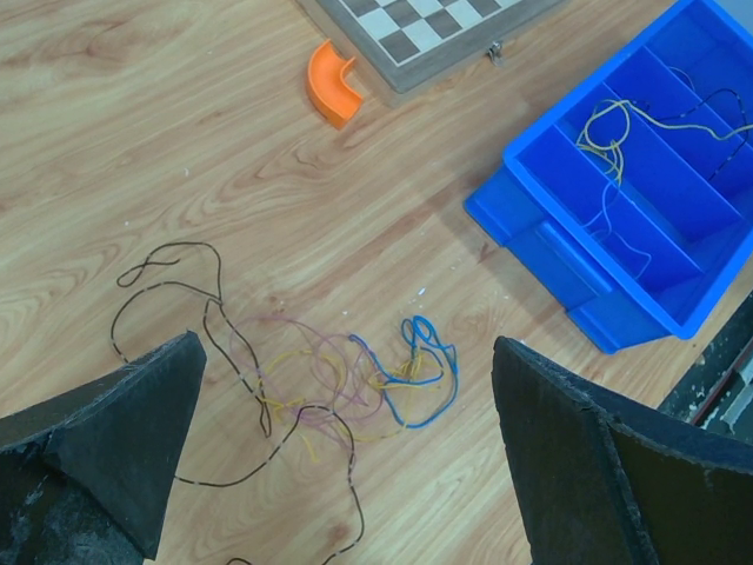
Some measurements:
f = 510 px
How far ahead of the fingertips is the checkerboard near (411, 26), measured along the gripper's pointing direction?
about 42.7 centimetres
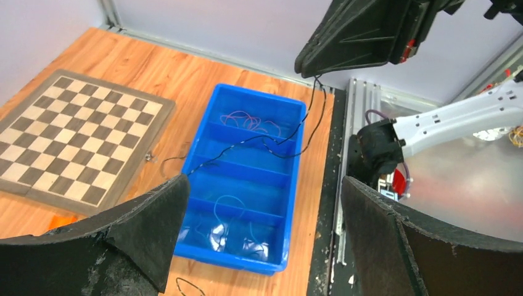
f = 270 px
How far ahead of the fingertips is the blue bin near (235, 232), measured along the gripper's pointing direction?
about 10.8 centimetres
